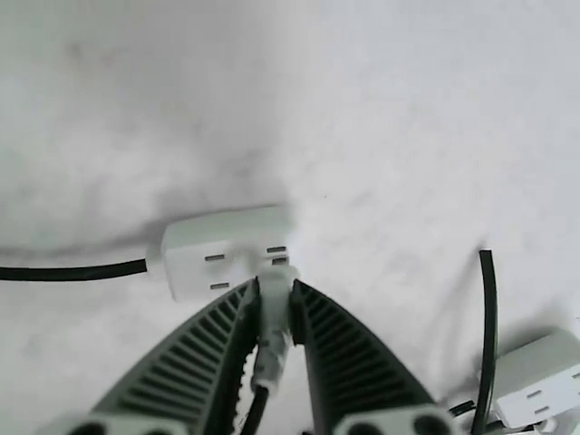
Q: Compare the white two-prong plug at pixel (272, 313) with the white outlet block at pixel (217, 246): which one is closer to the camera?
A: the white two-prong plug
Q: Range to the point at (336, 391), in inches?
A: around 3.4 inches
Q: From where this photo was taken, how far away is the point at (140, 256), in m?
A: around 0.165 meters
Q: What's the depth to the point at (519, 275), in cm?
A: around 18.4 centimeters
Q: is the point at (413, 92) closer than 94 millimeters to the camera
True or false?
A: false
